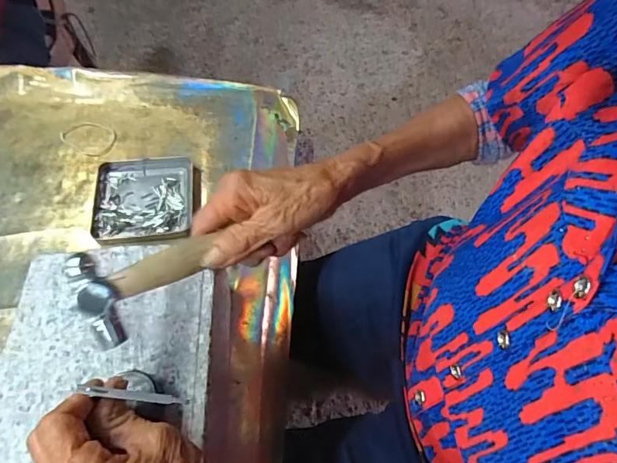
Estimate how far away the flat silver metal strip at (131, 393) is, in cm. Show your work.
Opposite edges: (76, 389), (185, 401)
Real size ≈ 6.2 cm
Size in the image = √((185 - 76)² + (401 - 389)²) = 110 px
Focal length ≈ 440 px
Depth = focal length · real size / size in the image = 440 · 6.2 / 110 = 24.8 cm
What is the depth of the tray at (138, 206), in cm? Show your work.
Opposite edges: (93, 200), (199, 200)
Real size ≈ 11.2 cm
Size in the image = 199 - 93 = 106 px
Depth = focal length · real size / size in the image = 440 · 11.2 / 106 = 46.5 cm
